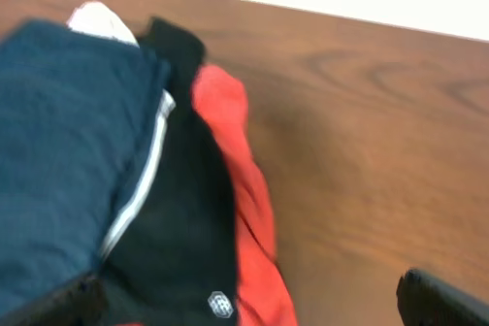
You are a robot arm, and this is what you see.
the navy fabric at (48,106) left-right relation to gripper: left
the black cloth garment at (169,268) left/right of gripper: left
